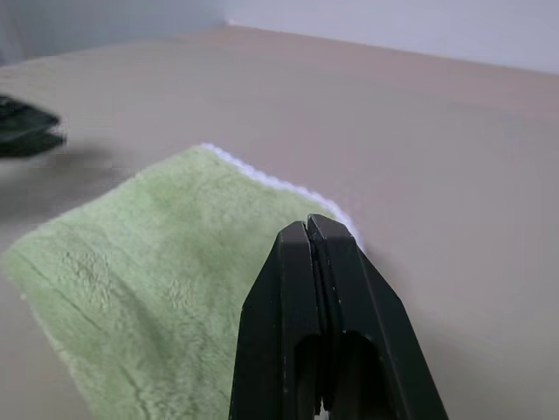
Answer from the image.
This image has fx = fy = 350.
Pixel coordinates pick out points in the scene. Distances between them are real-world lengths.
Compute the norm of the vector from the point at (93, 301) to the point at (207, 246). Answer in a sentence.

The point at (207, 246) lies at a distance from the point at (93, 301) of about 5.4 centimeters.

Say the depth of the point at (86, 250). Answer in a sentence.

The point at (86, 250) sits 17.0 centimeters from the camera.

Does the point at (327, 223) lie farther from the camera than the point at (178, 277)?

No.

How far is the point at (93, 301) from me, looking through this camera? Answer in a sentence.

The z-distance from the camera to the point at (93, 301) is 14.3 centimeters.

